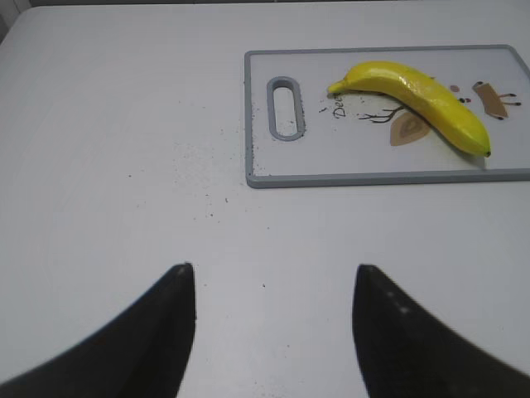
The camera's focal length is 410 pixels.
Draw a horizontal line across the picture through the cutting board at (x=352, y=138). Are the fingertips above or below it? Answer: below
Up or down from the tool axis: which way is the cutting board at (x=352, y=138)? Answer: down
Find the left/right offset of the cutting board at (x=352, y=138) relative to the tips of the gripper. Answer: 3.5 in right
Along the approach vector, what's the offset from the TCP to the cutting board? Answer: 13.2 in
